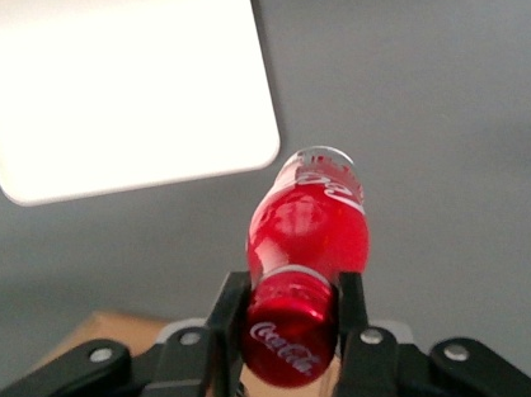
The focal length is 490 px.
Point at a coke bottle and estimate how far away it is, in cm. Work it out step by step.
Pixel: (306, 239)
Endpoints: (248, 264), (363, 270)
Size in pixels = √((363 - 248)² + (270 - 264)²) = 115 px
Physical size ≈ 4.0 cm
Depth = focal length · physical size / size in pixels = 490 · 4.0 / 115 = 17.0 cm
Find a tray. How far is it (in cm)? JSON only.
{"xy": [109, 67], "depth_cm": 58.4}
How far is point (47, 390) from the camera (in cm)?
9.3
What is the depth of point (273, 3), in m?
0.554
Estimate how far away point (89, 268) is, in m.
0.640
